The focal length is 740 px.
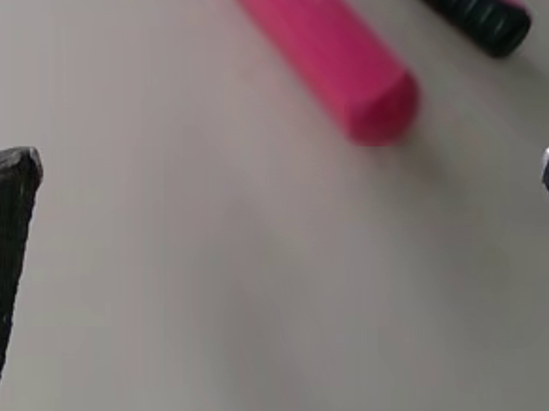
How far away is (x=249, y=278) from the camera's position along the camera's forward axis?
17.2 cm

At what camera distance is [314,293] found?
0.171 meters

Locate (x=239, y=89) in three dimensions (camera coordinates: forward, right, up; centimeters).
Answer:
(18.6, -0.9, 3.0)

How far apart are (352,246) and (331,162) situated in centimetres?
2.1

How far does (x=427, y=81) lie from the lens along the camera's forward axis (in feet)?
0.611

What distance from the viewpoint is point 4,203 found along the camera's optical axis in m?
0.086

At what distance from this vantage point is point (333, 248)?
175 millimetres

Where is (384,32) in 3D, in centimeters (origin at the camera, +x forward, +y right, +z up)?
(19.1, 2.8, 4.5)

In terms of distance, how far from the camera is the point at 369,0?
194 millimetres

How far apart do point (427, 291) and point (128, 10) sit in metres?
0.105

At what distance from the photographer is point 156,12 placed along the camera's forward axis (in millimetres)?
194

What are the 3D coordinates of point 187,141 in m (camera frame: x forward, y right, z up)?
(0.182, -0.022, 0.016)

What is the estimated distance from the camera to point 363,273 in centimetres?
17.3

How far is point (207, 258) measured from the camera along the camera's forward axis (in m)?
0.172

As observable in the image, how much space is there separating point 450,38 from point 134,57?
81 millimetres

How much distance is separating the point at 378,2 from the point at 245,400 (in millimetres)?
105

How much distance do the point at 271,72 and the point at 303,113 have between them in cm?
1.4
